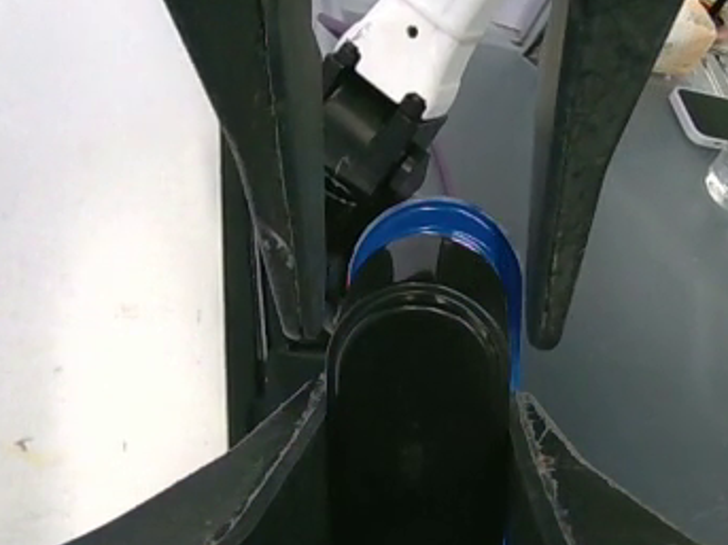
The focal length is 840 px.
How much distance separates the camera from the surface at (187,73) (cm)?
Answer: It's 65.2 centimetres away.
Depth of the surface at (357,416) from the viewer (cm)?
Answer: It's about 12.2 centimetres away.
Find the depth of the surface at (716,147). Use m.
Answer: Its depth is about 0.844 metres.
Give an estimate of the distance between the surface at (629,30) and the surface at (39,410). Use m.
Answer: That's roughly 0.415 metres.
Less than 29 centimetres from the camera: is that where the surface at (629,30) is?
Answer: Yep.
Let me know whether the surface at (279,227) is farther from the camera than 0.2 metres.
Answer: Nope.
